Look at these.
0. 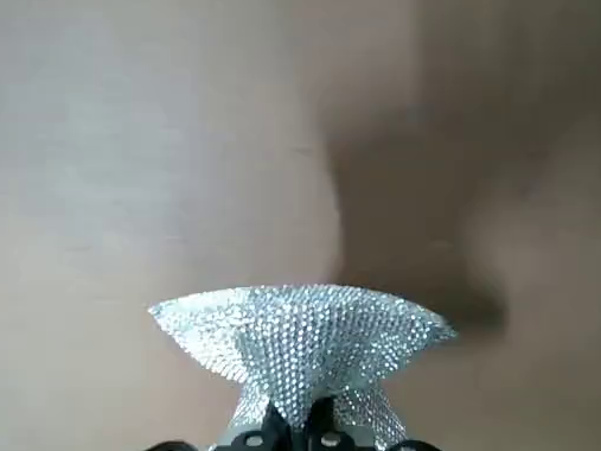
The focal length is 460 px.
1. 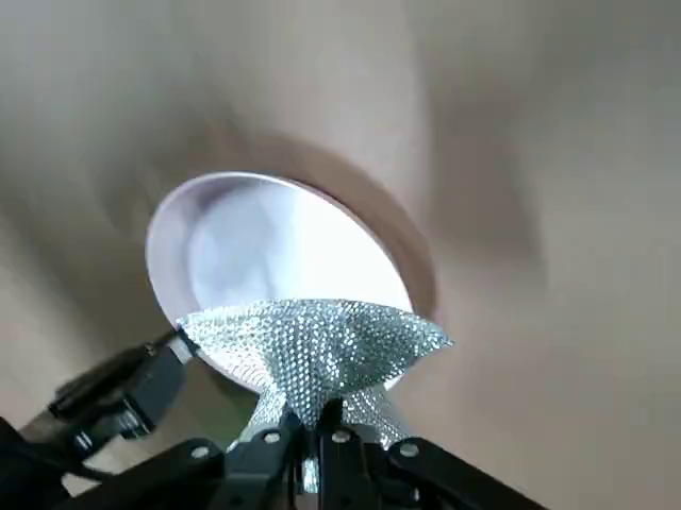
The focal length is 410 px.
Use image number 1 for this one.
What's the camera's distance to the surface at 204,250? about 0.288 metres
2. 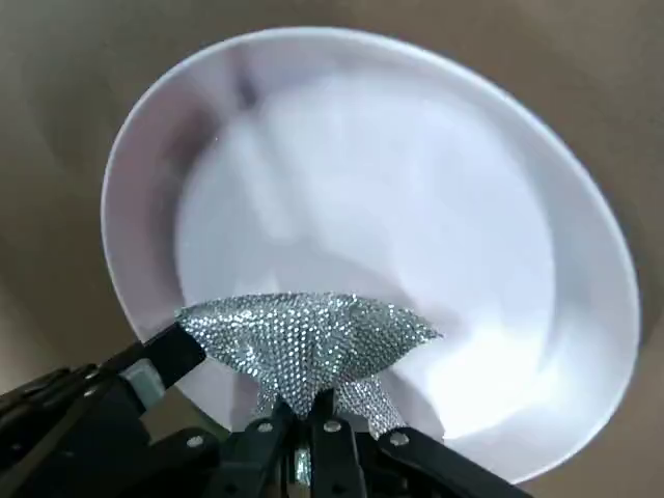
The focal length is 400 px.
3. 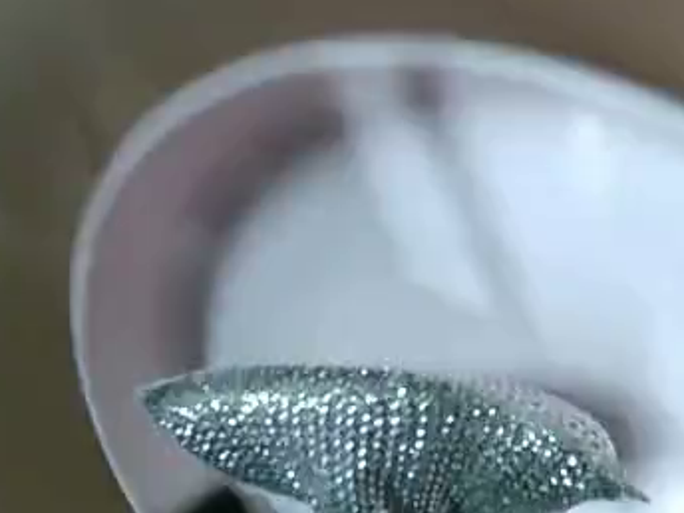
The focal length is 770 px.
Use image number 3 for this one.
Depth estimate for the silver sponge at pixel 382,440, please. about 0.122 metres
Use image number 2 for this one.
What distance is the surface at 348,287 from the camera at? about 0.156 metres
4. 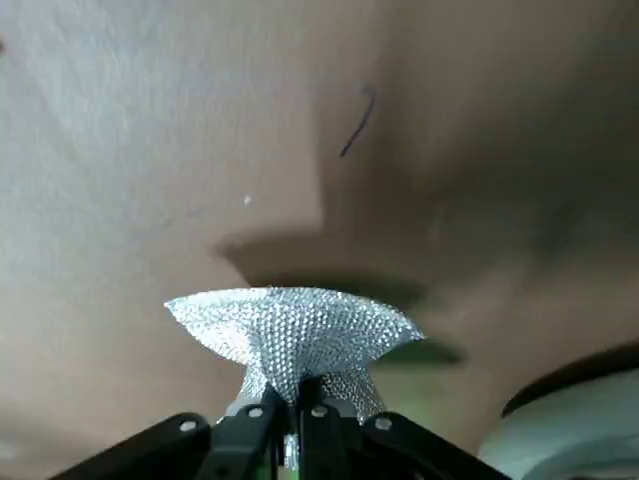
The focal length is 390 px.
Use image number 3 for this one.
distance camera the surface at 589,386 about 0.134 metres
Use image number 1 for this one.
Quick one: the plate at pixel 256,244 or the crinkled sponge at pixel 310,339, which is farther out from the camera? the plate
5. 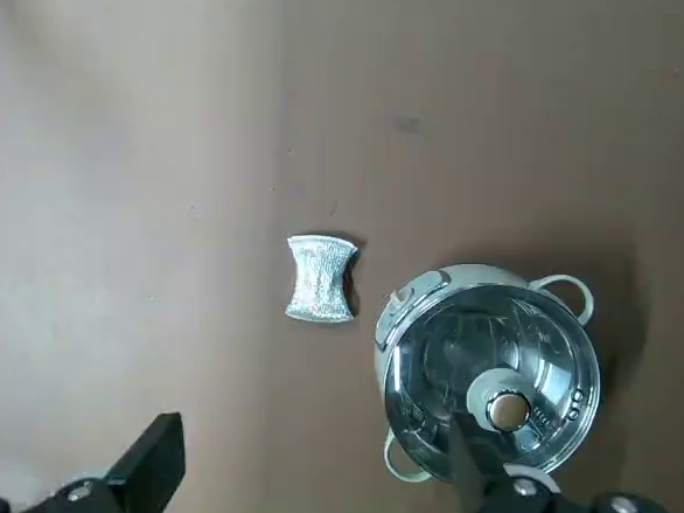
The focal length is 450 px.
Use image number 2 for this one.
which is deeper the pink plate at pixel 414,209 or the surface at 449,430 the surface at 449,430
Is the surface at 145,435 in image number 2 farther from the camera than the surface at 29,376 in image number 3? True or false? false
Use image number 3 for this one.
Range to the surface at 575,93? about 0.104 metres
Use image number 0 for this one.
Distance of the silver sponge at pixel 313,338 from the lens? about 0.120 metres
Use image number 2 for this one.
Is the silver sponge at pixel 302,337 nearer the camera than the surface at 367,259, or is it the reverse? the silver sponge at pixel 302,337
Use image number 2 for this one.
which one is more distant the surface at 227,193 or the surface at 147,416 the surface at 147,416
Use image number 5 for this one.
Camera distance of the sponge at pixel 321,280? about 0.621 metres
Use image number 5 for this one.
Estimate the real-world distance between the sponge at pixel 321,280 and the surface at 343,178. about 0.143 metres
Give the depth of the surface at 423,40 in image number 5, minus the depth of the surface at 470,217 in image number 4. 0.475 metres
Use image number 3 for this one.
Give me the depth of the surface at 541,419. about 0.121 metres
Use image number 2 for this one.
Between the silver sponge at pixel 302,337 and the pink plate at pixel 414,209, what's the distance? about 0.054 metres
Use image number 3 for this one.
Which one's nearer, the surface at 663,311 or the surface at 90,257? the surface at 663,311
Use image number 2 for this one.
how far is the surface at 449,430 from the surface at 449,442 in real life about 0.005 metres
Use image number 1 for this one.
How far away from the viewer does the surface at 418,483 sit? about 0.095 metres
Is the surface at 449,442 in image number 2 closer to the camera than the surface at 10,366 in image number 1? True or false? true
